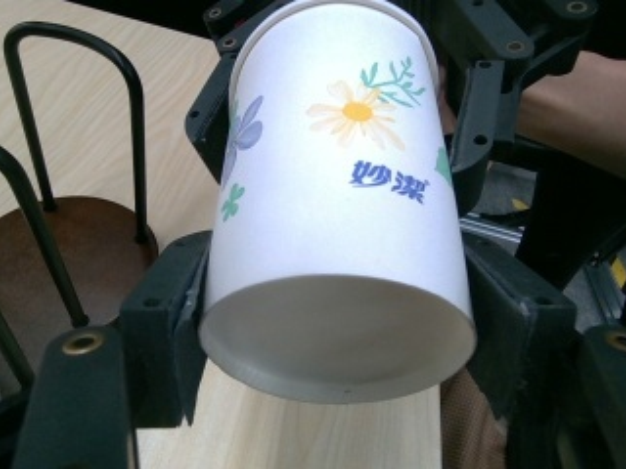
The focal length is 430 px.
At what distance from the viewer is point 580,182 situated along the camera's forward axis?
38.4cm

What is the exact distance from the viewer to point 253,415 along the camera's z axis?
0.22 meters

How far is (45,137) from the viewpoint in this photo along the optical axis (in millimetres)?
322

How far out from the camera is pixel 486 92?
4.33 inches

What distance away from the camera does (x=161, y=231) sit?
0.28 m

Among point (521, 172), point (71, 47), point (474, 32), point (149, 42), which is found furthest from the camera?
point (521, 172)

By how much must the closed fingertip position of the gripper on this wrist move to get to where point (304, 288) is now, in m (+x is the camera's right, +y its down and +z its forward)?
(-0.004, 0.001, -0.049)

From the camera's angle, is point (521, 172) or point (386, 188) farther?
point (521, 172)

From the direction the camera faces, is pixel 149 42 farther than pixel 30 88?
Yes

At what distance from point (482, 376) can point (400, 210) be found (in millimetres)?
36

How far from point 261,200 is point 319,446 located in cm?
18.1

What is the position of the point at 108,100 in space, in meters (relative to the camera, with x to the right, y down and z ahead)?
(-0.185, -0.121, 0.372)

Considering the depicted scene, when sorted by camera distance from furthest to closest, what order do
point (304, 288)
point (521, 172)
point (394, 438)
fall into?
point (521, 172), point (394, 438), point (304, 288)

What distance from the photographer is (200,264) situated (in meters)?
0.08

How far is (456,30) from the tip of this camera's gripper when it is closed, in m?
0.08

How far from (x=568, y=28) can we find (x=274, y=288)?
116mm

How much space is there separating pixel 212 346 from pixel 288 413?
160 millimetres

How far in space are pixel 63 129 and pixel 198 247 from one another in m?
0.32

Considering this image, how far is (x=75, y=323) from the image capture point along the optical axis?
21.1 cm

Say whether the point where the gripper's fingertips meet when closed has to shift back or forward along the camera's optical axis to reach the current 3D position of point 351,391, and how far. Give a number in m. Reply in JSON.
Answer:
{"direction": "back", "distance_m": 0.024}

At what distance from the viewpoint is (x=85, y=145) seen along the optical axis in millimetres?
326

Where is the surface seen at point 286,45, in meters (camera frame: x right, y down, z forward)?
(-0.006, -0.041, 0.091)

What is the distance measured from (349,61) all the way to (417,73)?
1.6cm

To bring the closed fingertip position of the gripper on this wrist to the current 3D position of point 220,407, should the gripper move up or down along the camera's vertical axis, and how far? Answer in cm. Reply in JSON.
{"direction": "down", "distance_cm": 8.1}

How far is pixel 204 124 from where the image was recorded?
0.425 feet

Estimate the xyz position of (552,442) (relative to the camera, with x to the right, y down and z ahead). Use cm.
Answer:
(3.9, 3.4, 7.1)

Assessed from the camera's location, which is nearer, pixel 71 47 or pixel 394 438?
pixel 394 438
